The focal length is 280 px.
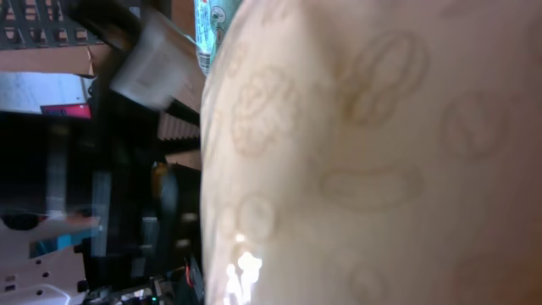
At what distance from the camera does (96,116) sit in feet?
0.510

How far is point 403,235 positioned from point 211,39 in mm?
236

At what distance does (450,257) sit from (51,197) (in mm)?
176

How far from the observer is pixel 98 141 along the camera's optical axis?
0.497ft

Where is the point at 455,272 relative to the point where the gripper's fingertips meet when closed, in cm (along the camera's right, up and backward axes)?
(3.7, 1.1, 4.1)

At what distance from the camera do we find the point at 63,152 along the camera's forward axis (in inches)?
5.60

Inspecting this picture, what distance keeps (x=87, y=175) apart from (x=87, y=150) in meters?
0.014

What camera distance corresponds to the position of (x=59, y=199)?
5.71 inches

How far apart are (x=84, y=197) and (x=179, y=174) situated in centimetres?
5.4

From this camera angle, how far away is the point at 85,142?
0.148 meters

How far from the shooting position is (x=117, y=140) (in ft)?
0.526

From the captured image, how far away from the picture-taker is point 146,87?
164 mm

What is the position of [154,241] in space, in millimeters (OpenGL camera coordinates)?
(-63, -50, -151)

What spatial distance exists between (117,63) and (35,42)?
2.371 ft

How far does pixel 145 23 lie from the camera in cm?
13.8

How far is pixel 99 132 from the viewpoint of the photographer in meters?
0.153

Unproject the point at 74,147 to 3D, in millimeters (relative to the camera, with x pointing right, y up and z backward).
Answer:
(-103, 2, -145)

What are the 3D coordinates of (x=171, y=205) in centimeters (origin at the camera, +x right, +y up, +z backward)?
(-5.2, -2.9, -14.6)

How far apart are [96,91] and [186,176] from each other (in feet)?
0.233
